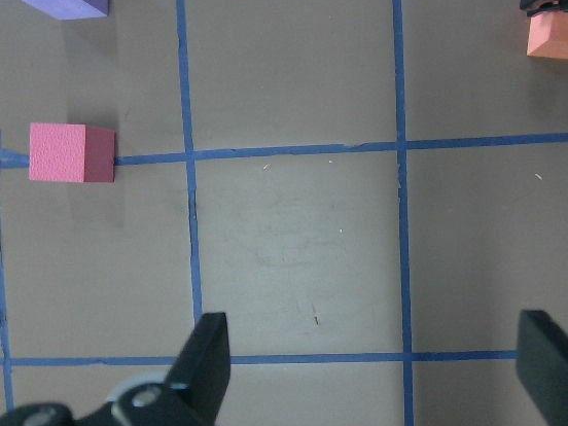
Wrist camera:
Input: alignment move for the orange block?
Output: 0.192 m to the right, 0.133 m up
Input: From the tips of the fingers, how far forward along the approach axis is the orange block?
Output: 0.332 m
